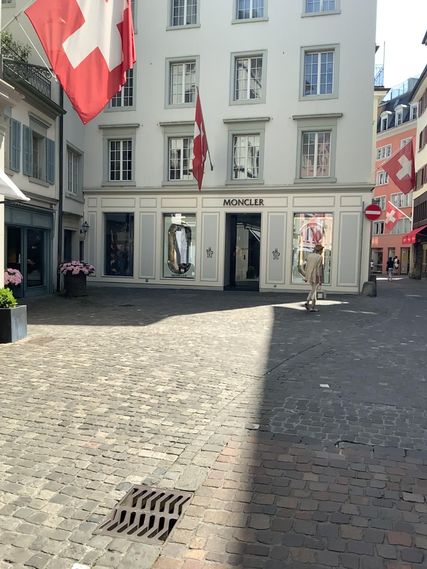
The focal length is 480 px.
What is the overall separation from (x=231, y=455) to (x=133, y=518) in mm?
898

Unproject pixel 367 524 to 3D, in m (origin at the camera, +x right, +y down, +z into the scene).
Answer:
(0.78, 1.23, 2.42)

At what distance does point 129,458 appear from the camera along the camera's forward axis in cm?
323

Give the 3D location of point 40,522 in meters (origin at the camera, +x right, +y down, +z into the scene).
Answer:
(-0.89, 1.23, 2.44)

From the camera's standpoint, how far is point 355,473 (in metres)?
2.99

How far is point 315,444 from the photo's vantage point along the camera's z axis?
345 centimetres

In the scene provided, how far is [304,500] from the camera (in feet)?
8.76

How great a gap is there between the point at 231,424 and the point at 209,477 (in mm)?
904

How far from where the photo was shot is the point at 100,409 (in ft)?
13.5

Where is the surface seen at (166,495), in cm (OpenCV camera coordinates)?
(-28, 124, 276)

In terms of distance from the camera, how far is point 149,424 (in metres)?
3.81

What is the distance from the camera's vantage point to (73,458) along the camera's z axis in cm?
318

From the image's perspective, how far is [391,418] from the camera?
3.93 metres

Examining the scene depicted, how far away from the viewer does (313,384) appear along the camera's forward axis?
494 centimetres
